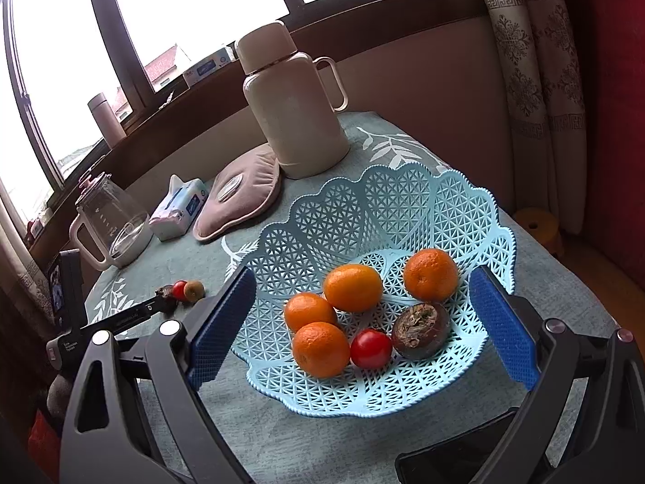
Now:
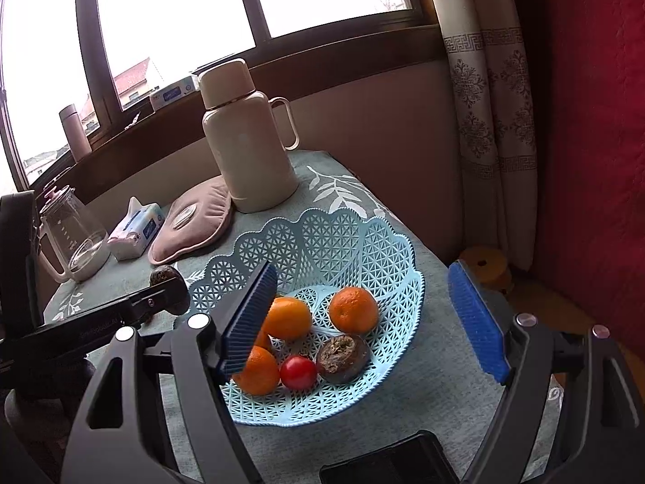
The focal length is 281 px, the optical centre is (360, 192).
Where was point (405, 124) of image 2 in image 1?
[452, 82]
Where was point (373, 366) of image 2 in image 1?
[458, 337]
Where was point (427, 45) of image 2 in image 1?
[468, 1]
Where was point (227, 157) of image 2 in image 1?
[272, 122]
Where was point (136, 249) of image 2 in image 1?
[180, 227]
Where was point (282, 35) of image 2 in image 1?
[315, 0]
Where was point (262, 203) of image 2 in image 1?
[313, 167]
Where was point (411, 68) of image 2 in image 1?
[453, 25]
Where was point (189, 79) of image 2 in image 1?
[223, 51]
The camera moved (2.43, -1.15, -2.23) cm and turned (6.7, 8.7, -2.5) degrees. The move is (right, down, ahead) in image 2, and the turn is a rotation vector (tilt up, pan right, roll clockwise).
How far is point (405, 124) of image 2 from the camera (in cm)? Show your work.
In image 1: (452, 82)
Lens distortion: too large to triangulate
Estimated depth ≈ 82.8 cm
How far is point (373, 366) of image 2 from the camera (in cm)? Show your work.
In image 1: (458, 337)
Lens distortion: too large to triangulate
Estimated depth ≈ 16.7 cm
